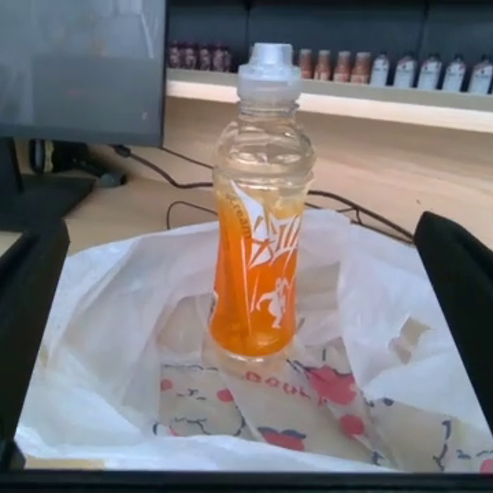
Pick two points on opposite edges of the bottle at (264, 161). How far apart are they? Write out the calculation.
Physical size ≈ 22.0 cm
Endpoints: (243, 359), (277, 44)
Size in pixels = √((277 − 243)² + (359 − 44)²) = 317 px
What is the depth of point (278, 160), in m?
0.274
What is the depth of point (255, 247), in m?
0.297
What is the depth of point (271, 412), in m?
0.311
